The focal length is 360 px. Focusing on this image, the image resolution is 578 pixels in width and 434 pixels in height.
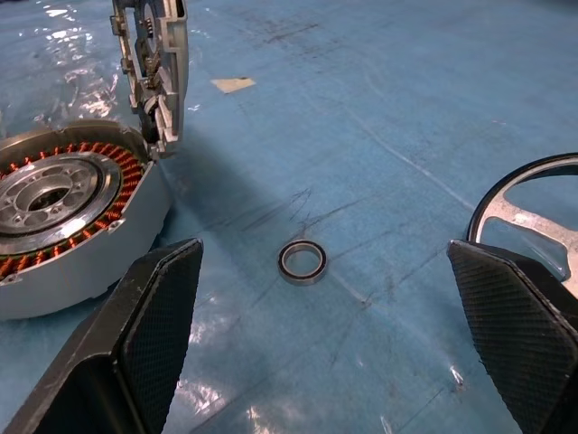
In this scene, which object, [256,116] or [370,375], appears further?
[256,116]

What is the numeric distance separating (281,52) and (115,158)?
0.187m

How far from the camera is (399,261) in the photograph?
0.476ft

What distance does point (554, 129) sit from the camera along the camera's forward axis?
7.68 inches

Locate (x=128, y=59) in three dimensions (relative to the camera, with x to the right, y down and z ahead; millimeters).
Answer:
(-68, -69, 151)

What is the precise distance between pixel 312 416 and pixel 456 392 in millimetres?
46

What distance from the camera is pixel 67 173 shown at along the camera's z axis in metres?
0.155

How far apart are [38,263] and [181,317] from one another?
70 millimetres

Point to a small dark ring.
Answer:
(302,260)

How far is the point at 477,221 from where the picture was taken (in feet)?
0.396

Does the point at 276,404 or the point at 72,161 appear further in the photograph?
the point at 72,161

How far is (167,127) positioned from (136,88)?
0.046 metres

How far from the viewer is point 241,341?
128mm

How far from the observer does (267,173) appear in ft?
0.619

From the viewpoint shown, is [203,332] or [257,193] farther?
[257,193]

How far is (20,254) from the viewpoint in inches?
4.93

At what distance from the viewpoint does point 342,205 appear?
16.9 cm

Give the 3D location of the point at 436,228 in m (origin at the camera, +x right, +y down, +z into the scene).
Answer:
(0.066, 0.004, 0.155)
